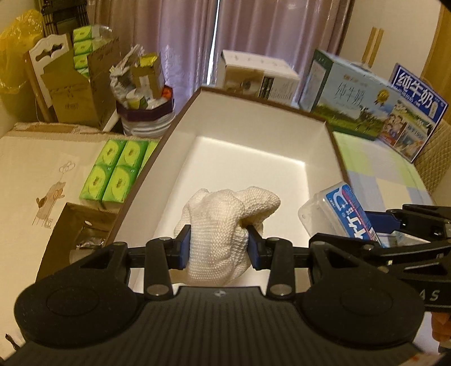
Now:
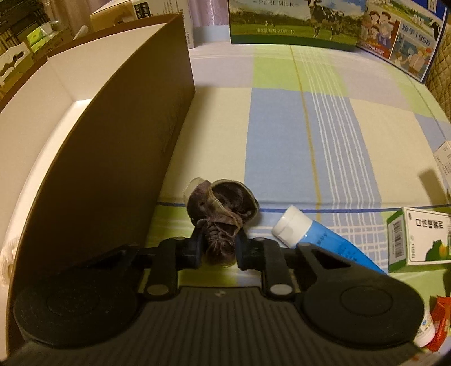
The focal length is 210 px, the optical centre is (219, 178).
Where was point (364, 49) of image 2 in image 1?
[379, 138]
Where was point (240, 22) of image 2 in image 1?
[319, 112]
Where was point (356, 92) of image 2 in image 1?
[378, 173]
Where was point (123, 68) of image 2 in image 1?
[344, 164]
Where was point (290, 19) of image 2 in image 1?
[347, 117]
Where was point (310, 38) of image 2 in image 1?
[352, 130]
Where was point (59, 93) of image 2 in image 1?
[195, 125]
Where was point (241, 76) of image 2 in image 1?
hidden
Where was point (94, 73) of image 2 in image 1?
[241, 126]
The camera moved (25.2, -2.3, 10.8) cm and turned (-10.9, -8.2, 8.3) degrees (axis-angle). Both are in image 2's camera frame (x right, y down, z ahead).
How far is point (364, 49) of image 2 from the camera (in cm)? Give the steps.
Same point in image 1: (379, 138)
Lens distortion: too large to triangulate
Depth ~ 31.8 cm
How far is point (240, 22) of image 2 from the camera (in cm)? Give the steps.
Same point in image 1: (319, 112)
Lens distortion: too large to triangulate
Depth ~ 28.9 cm
